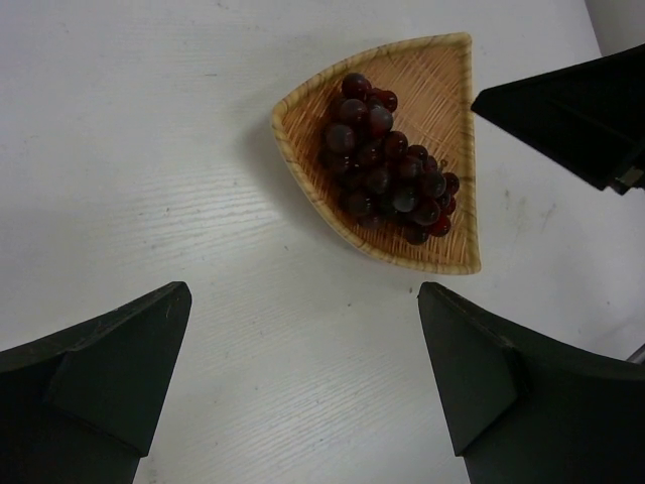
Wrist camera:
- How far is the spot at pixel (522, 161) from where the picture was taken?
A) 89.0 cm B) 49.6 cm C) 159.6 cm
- B
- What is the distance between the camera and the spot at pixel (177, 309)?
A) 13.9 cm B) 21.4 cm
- A
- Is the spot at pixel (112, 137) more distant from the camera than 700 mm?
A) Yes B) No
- B
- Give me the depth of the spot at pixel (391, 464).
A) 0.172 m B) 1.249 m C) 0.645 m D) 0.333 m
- D
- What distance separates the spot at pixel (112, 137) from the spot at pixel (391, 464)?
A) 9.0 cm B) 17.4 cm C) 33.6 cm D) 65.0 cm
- C
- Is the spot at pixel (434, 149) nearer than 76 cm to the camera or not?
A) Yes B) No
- A
